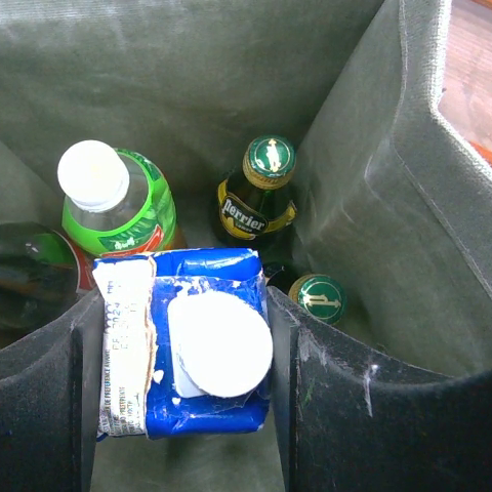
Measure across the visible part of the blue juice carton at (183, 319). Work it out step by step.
Actual size ≈ 5.8 cm
Edges: (181, 251), (187, 434)
Size in the image = √((187 - 181)² + (434 - 251)²) = 183 px
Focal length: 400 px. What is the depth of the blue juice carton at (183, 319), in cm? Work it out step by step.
Depth = focal length × actual size / size in the image = 400 × 5.8 / 183 = 12.7 cm
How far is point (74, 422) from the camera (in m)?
0.095
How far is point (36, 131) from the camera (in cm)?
24.6
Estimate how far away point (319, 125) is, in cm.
24.8
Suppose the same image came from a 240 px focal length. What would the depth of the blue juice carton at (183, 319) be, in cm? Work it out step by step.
Depth = focal length × actual size / size in the image = 240 × 5.8 / 183 = 7.6 cm
